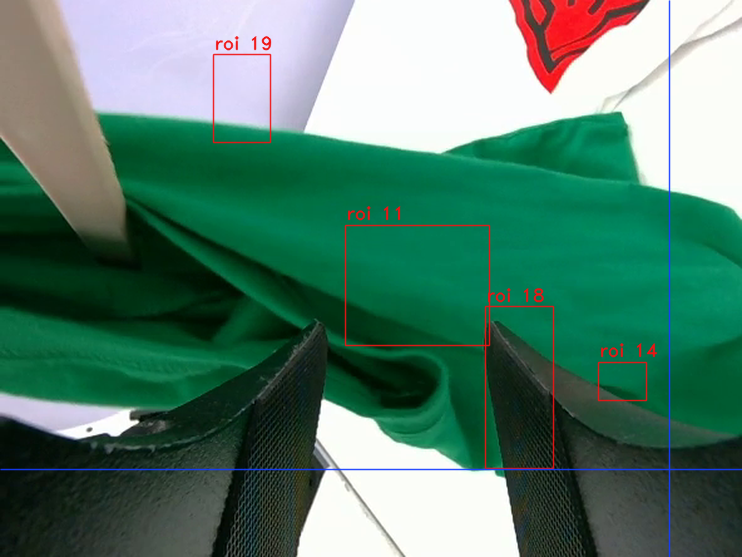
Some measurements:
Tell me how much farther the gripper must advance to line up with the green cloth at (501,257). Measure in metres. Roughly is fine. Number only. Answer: 0.05
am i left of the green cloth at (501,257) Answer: Yes.
